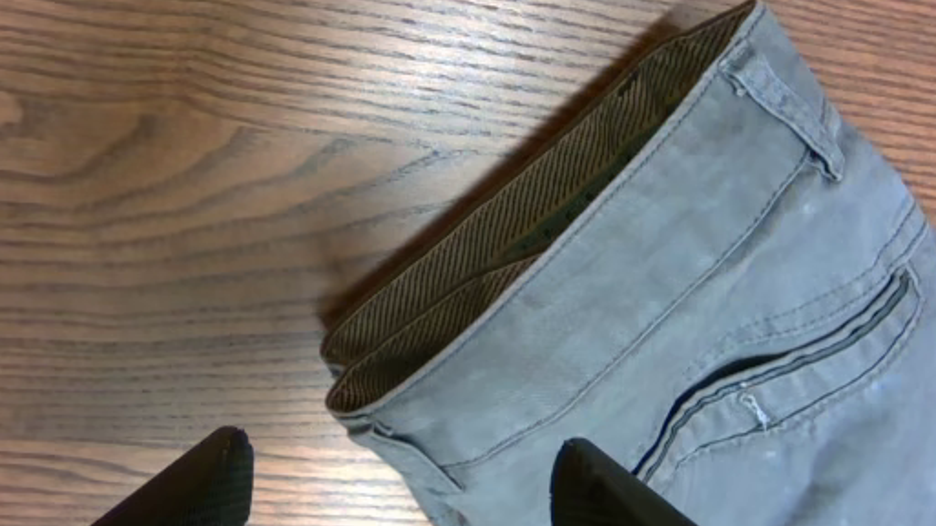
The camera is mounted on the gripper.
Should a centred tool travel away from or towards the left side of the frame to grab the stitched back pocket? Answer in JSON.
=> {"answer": "away from"}
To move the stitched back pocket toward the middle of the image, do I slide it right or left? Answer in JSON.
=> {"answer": "left"}
